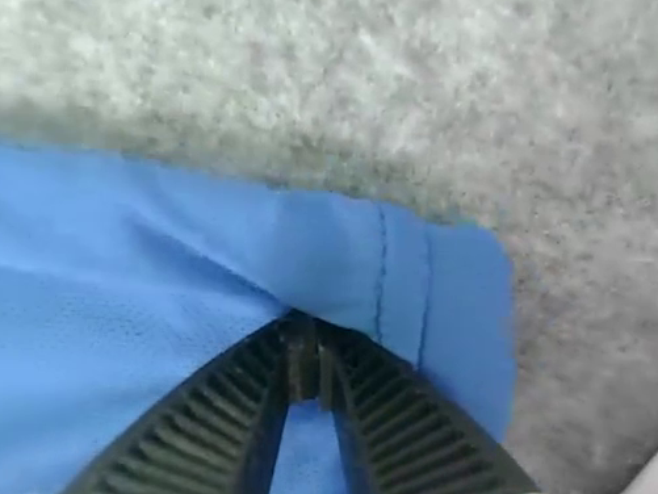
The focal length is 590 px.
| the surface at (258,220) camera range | 11 cm. |
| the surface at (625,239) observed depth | 12 cm. |
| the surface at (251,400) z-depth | 10 cm. |
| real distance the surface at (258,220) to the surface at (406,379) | 4 cm. |
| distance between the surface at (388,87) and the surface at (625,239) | 6 cm. |
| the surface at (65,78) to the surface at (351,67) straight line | 5 cm. |
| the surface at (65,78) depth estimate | 11 cm. |
